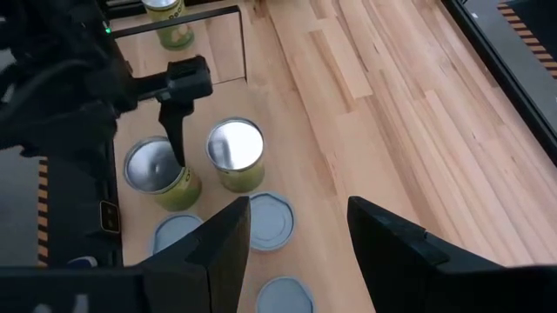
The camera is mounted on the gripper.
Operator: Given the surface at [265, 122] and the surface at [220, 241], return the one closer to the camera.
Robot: the surface at [220, 241]
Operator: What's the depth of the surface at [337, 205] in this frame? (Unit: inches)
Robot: 17.6 inches
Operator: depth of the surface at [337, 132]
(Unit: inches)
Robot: 19.6 inches
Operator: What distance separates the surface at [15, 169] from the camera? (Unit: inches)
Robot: 51.1 inches
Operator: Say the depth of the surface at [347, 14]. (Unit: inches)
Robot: 24.1 inches
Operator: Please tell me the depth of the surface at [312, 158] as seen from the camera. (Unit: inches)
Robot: 18.8 inches
